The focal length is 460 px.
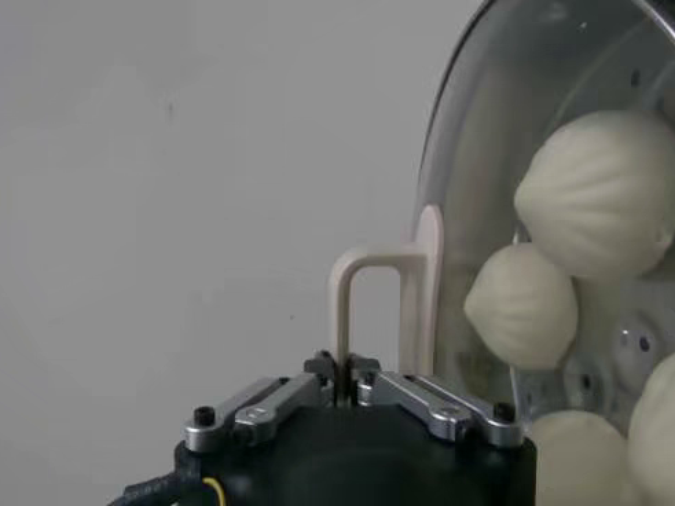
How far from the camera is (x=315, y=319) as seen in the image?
511mm

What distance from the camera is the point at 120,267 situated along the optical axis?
489 mm

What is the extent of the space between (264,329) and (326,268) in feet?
0.320

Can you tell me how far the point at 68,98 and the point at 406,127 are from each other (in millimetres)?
362

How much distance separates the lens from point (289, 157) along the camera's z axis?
1.596 feet

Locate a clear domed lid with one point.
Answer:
(466, 208)

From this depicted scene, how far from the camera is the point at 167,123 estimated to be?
0.474 metres

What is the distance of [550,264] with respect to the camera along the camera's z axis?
0.259 metres

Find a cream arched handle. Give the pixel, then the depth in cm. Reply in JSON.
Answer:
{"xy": [384, 305], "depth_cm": 51.5}

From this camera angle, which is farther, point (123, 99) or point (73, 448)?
point (73, 448)

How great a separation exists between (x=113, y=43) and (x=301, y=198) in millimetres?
255

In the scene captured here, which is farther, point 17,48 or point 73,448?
point 73,448

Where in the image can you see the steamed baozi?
(604, 173)

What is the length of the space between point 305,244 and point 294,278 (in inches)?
1.58

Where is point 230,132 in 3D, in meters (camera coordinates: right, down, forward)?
(-0.115, -0.128, 0.479)

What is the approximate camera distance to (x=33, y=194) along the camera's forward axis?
0.475 metres

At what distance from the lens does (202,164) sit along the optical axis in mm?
480

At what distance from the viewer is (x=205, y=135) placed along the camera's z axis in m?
0.477

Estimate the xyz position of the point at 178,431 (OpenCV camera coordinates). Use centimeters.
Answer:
(-18.6, 20.7, 51.3)
